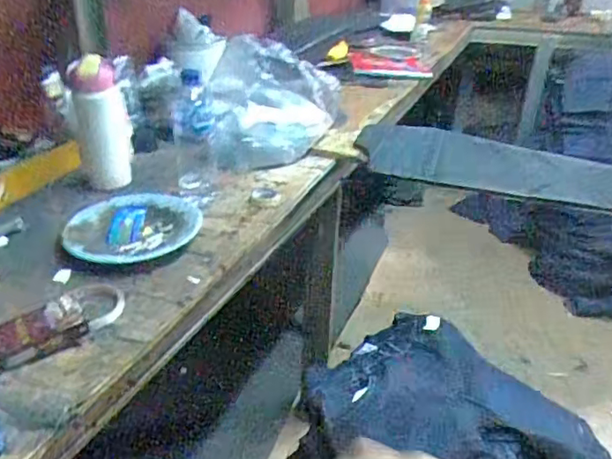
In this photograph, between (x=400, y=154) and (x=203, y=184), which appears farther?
(x=400, y=154)

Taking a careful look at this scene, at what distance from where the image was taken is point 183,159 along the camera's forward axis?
101.1 centimetres

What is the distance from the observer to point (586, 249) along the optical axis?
80.02 inches

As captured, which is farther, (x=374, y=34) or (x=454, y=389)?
(x=374, y=34)

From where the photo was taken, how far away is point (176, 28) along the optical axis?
1701 millimetres

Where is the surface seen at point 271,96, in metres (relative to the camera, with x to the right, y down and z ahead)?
(-0.067, -0.257, 1.107)

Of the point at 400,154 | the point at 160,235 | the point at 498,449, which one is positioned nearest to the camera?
the point at 498,449

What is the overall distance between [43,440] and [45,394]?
0.06m

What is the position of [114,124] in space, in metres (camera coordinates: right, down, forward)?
(-0.352, -0.193, 1.064)

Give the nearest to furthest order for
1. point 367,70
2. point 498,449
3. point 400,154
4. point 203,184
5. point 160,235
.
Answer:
point 498,449
point 160,235
point 203,184
point 400,154
point 367,70

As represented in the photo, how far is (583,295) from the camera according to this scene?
212.8 cm

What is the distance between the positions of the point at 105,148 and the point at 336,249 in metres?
0.54

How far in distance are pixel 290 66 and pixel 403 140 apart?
0.972 ft

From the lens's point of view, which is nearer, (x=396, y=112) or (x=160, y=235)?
(x=160, y=235)

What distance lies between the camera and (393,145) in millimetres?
1237

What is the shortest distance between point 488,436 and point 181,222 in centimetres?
55.3

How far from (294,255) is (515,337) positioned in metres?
1.67

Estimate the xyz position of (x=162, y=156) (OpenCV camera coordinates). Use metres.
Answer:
(-0.268, -0.137, 1.081)

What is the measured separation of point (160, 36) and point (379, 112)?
834mm

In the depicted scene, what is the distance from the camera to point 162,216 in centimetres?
90.4

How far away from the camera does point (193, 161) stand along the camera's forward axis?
1015 mm

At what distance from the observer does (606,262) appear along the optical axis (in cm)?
210.2

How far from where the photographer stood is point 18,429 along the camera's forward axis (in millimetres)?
574
